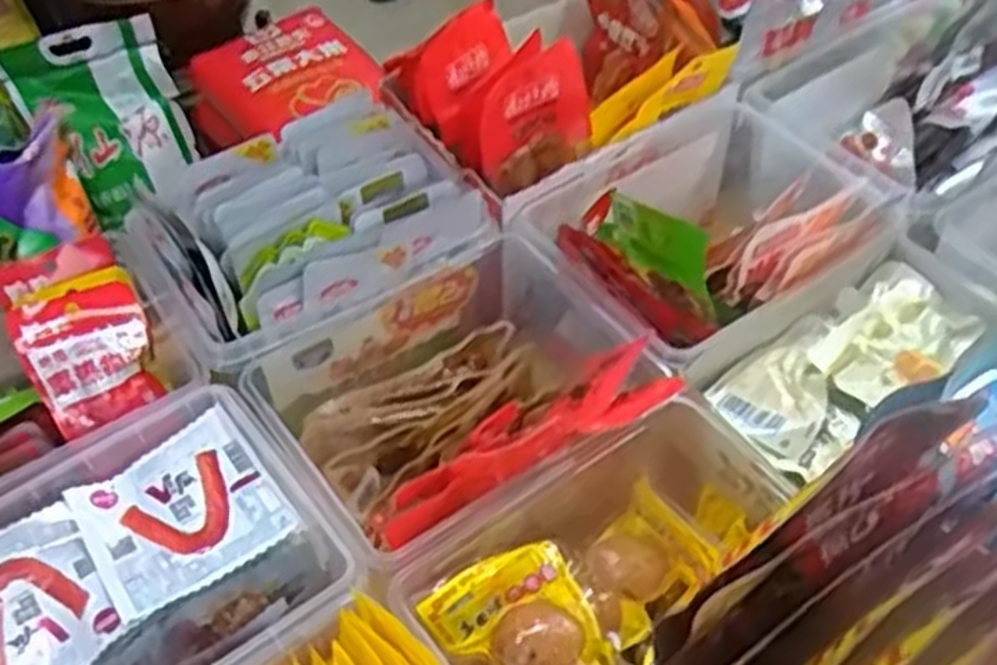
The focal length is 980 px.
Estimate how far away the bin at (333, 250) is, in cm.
63.7
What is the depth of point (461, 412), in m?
0.514
